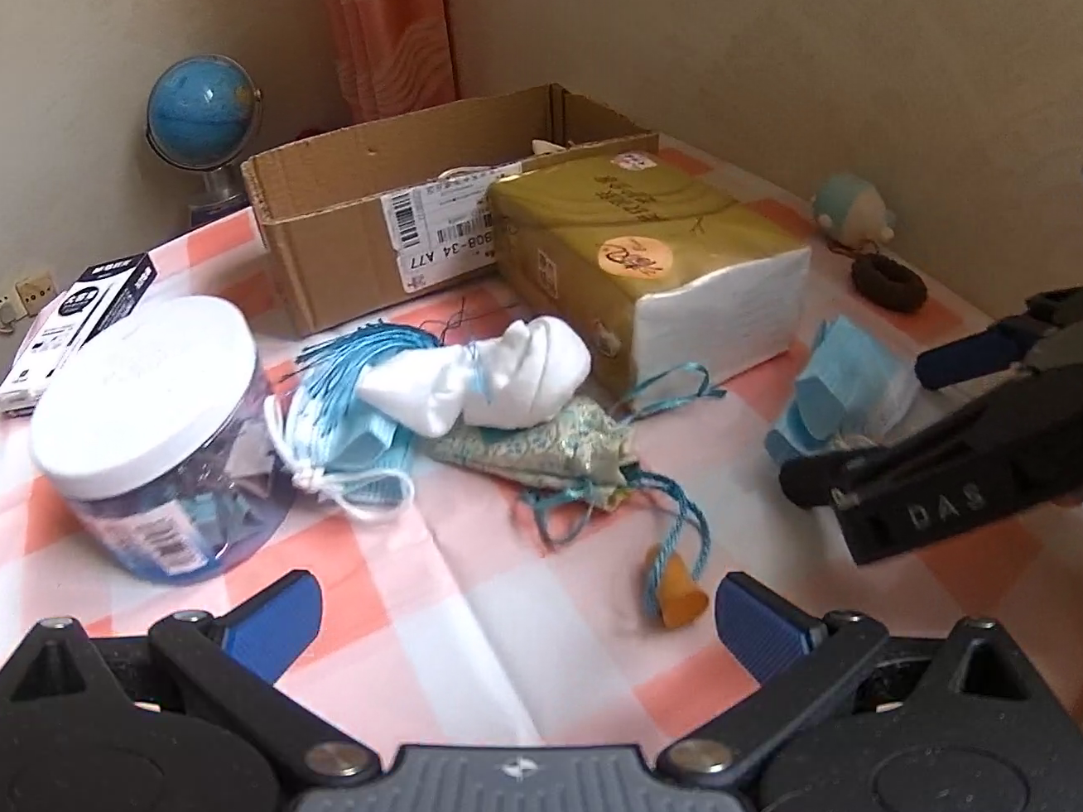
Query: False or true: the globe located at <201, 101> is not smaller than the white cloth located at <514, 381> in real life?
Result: true
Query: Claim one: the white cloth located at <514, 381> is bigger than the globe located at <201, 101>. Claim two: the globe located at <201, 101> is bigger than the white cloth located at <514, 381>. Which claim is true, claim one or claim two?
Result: claim two
